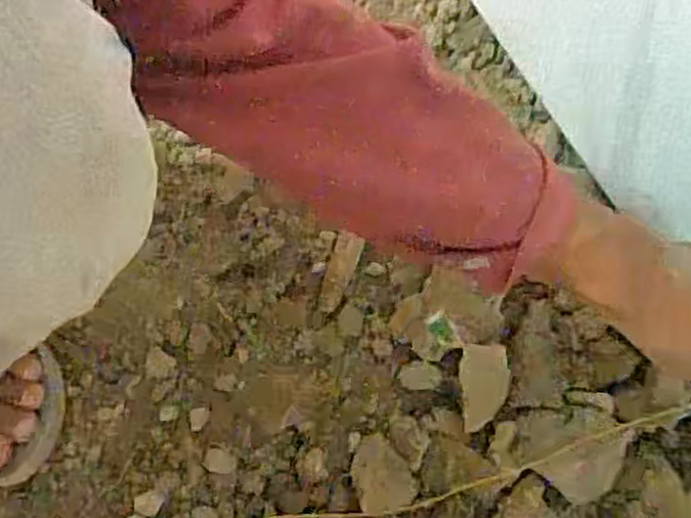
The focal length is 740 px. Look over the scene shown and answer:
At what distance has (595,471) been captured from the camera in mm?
494

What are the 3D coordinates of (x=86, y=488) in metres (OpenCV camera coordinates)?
(-0.171, 0.152, 0.489)

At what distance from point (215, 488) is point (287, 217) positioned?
0.194 m

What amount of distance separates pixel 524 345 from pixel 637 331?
4.91 inches

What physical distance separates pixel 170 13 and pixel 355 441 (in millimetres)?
329

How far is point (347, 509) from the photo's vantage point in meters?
0.475

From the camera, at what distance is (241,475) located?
0.489 metres

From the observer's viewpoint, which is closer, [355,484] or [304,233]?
[355,484]

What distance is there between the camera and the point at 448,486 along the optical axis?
1.631ft

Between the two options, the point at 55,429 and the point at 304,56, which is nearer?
the point at 304,56

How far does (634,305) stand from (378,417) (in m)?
0.187

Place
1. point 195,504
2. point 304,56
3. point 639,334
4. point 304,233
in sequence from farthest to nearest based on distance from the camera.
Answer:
1. point 304,233
2. point 195,504
3. point 639,334
4. point 304,56

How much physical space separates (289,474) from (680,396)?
10.26 inches

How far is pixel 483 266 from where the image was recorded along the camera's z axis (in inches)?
14.10

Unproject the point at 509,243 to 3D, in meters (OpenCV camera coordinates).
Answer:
(0.077, -0.007, 0.349)

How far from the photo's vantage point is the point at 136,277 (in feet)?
1.726

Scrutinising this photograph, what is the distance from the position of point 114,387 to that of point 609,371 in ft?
1.113

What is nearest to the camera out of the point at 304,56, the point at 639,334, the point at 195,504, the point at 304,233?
the point at 304,56

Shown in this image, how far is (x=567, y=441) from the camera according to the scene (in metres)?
0.500

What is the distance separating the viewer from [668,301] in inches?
15.41

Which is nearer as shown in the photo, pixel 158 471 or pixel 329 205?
pixel 158 471

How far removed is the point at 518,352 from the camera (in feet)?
1.688

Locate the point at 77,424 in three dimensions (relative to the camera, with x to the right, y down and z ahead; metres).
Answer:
(-0.183, 0.113, 0.504)
